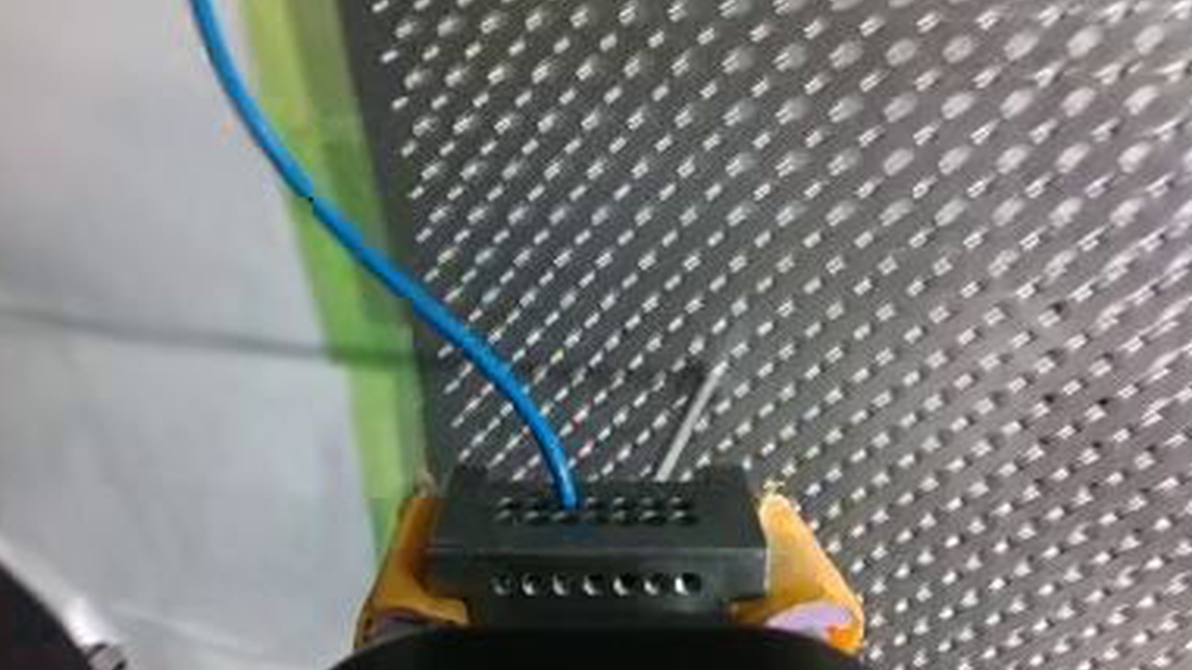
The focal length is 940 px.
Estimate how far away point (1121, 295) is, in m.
0.356
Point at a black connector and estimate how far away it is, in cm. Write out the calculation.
Position in the image: (596, 530)
Endpoints: (430, 546), (764, 546)
Size in pixels = 764 - 430 = 334 px
Actual size ≈ 3.9 cm
Depth = focal length × actual size / size in pixels = 940 × 3.9 / 334 = 11.0 cm
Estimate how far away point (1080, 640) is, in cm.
42.6
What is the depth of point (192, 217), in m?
0.489
